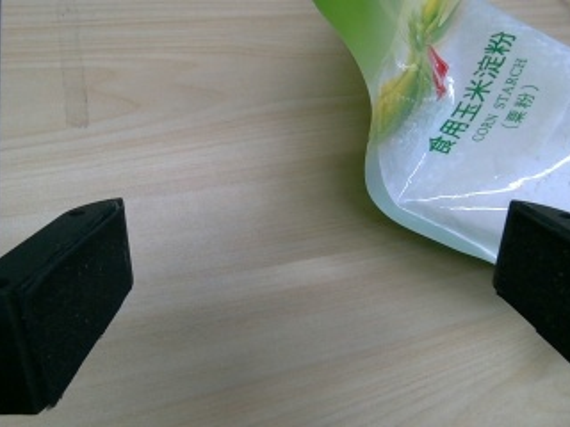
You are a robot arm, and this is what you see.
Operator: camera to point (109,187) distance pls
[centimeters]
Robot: about 16 cm
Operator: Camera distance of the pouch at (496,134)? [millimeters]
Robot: about 167 mm
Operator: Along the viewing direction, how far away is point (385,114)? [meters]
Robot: about 0.15 m
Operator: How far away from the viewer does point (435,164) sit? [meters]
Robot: about 0.17 m
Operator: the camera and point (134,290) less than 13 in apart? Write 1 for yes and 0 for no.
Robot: 1
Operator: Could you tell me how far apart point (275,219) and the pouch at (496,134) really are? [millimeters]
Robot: about 103 mm
